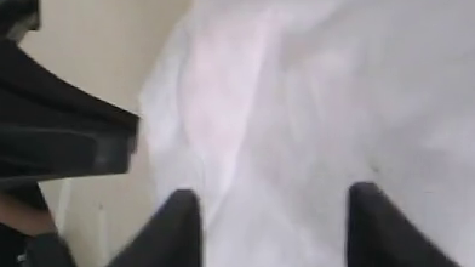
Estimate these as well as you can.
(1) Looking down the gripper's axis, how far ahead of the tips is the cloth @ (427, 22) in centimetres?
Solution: The cloth @ (427, 22) lies ahead of the gripper tips, along the gripper axis, by 11 centimetres.
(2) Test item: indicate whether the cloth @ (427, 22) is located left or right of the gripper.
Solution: The cloth @ (427, 22) lies to the gripper's right.
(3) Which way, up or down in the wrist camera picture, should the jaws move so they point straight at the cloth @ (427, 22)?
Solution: The gripper, to aim squarely at the cloth @ (427, 22), must move in the image up.
